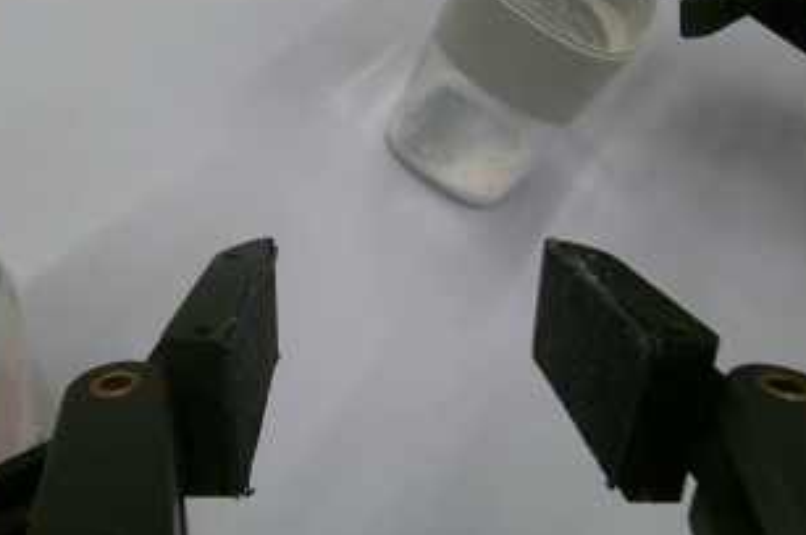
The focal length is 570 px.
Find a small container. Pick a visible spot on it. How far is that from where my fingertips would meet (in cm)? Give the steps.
Where the fingertips would meet: pixel (402, 285), depth ≈ 11.2 cm
Small container: pixel (542, 22), depth ≈ 19.9 cm
Ahead = object depth - fingertip depth = 19.9 - 11.2 = 8.7 cm
Right of the fingertips ≈ 5.7 cm
Down from the fingertips ≈ -9.1 cm
Straight-line distance = √(ahead² + right² + down²) = √(8.7² + 5.7² + (-9.1)²) = 13.8 cm
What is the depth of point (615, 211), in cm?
31.4
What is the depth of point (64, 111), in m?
0.253
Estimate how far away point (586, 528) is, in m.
0.231
